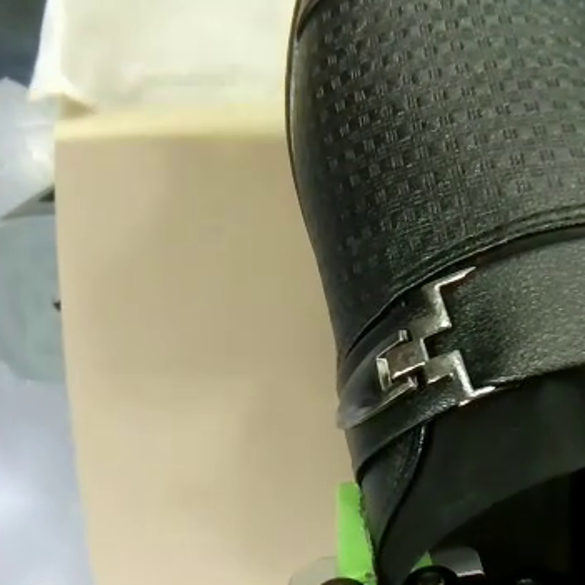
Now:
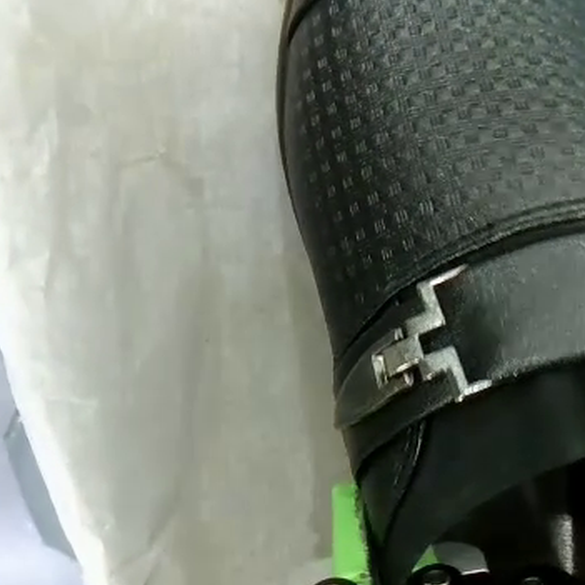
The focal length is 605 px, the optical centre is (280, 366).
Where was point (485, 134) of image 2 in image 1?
moved
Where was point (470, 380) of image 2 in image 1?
moved
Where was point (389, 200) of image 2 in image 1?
moved
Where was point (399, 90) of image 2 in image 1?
moved
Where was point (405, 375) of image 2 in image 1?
moved
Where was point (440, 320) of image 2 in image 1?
moved
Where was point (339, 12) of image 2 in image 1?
moved
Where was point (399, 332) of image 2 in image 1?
moved
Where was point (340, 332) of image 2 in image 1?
on the gripper
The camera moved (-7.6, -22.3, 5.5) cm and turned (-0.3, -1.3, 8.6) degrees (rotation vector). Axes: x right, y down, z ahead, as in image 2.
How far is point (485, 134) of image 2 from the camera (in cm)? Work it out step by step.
Match in image 1: it moved, so can't triangulate
Estimated depth ≈ 10.5 cm
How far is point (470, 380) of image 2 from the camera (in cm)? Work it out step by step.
Match in image 1: it moved, so can't triangulate
Estimated depth ≈ 10.0 cm
